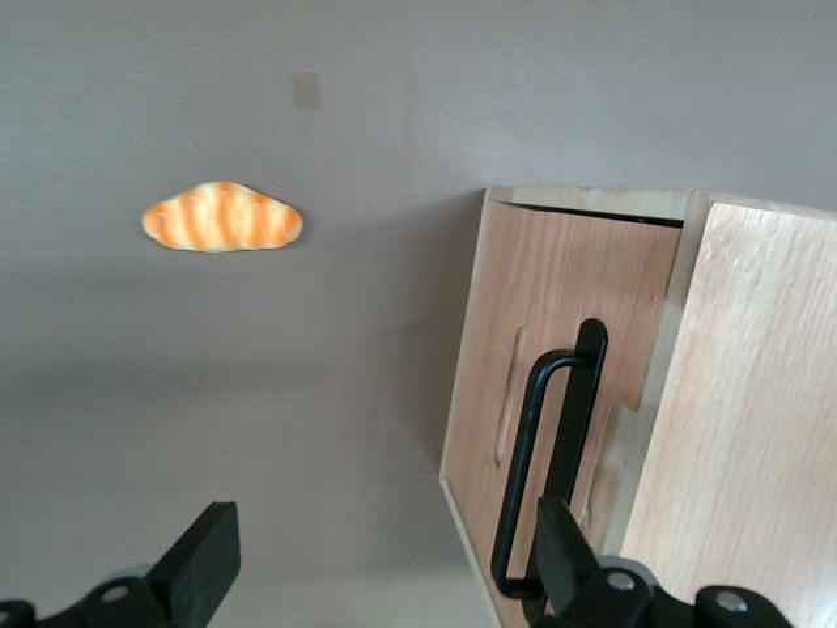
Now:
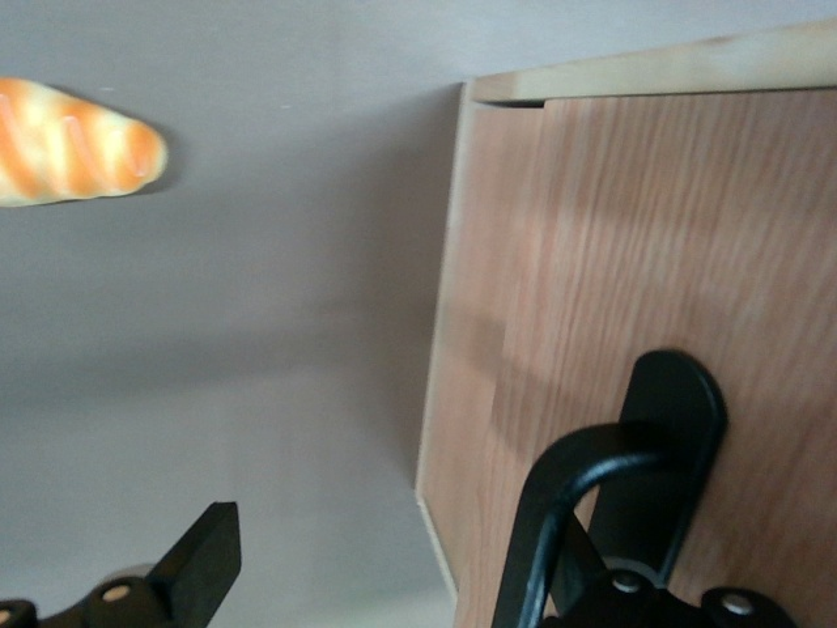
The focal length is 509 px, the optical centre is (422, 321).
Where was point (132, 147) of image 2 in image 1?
[286, 221]
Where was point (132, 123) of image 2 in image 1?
[287, 207]
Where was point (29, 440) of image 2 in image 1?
[187, 403]
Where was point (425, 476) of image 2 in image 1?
[448, 461]
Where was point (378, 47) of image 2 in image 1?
[433, 167]
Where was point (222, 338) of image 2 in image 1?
[318, 344]
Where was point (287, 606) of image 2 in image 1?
[336, 561]
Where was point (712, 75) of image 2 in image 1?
[584, 203]
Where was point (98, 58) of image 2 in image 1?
[272, 171]
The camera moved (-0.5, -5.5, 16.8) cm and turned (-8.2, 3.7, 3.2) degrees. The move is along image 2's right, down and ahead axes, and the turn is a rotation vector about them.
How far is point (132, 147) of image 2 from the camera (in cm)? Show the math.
In image 1: (286, 221)
Lens distortion: small
Corrected for the turn = (286, 221) rotated by (8.2, -3.7, -3.2) degrees = (236, 149)
Parallax in x = 236 − 132 = 104 px
Pixels from centre = 236 − 422 = -186 px
Depth = (focal length × move right − pixels from centre × move ahead) / parallax = (509 × (-0.5) − (-186) × 16.8) / 104 = (-254.5 − (-3124.8)) / 104 = 2870.3 / 104 = 27.6 cm
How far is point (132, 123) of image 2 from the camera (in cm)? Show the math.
In image 1: (287, 207)
Lens distortion: small
Corrected for the turn = (287, 207) rotated by (8.2, -3.7, -3.2) degrees = (236, 134)
Parallax in x = 236 − 132 = 104 px
Pixels from centre = 236 − 422 = -186 px
Depth = (focal length × move right − pixels from centre × move ahead) / parallax = (509 × (-0.5) − (-186) × 16.8) / 104 = (-254.5 − (-3124.8)) / 104 = 2870.3 / 104 = 27.6 cm
